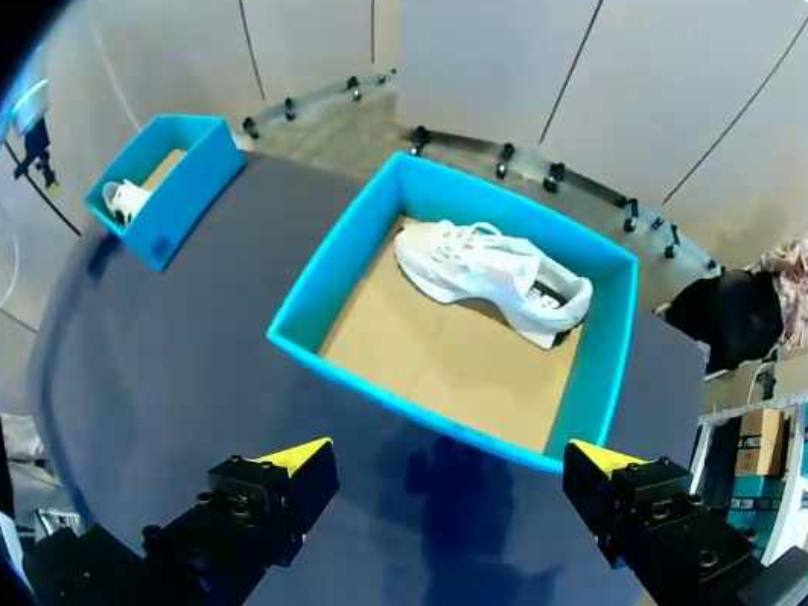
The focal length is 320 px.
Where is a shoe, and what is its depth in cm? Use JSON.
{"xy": [492, 274], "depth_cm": 38.4}
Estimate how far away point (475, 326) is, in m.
0.47
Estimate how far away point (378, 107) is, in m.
1.77
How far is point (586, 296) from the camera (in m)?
0.38
